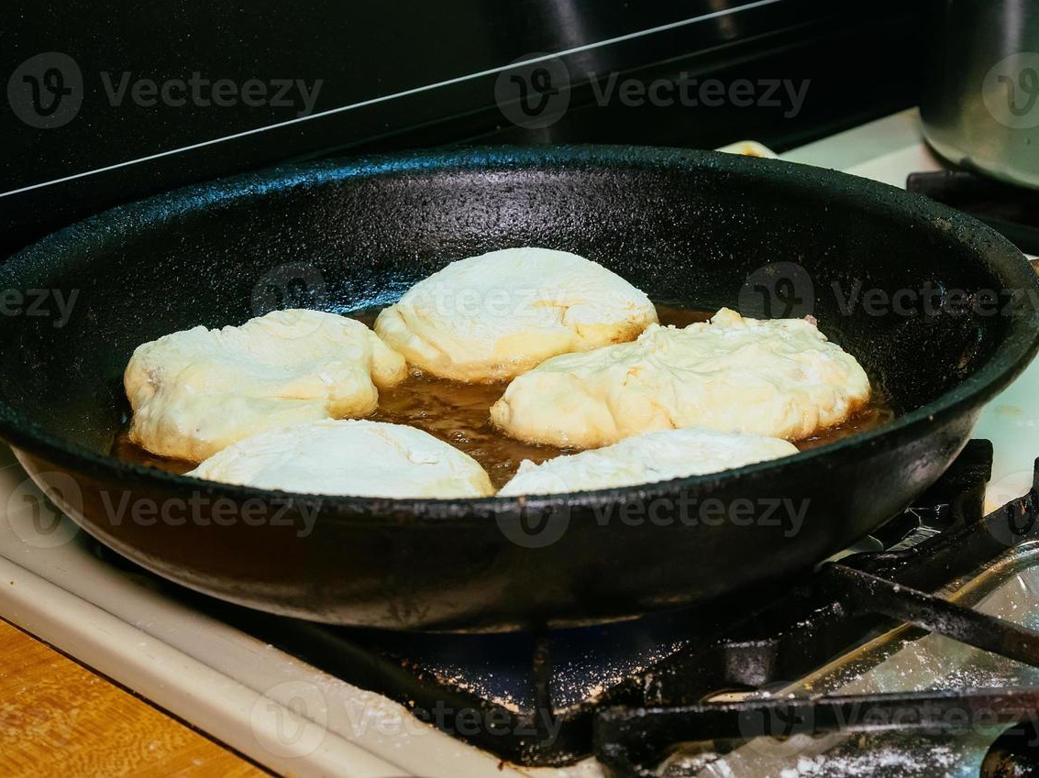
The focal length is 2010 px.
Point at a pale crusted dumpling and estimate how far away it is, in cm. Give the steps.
Position in the image: (688, 384)
Edge pixels: (494, 405), (860, 367)
Size in the image = sqrt((860 - 494)^2 + (405 - 367)^2) = 368 px
Physical size ≈ 10.7 cm
Distance = focal length * physical size / size in the image = 2010 * 10.7 / 368 = 58.4 cm
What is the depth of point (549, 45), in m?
0.748
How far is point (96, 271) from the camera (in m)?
0.607
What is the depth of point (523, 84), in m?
0.745
